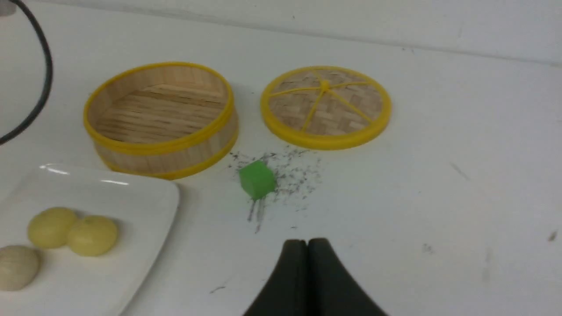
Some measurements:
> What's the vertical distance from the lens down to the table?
Around 41.0 cm.
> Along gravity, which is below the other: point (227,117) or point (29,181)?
Point (29,181).
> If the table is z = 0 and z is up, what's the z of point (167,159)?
Around 3.8 cm.
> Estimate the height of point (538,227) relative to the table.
Around 0.0 cm.
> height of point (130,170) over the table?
Around 2.5 cm.
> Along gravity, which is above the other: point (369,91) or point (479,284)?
Point (369,91).
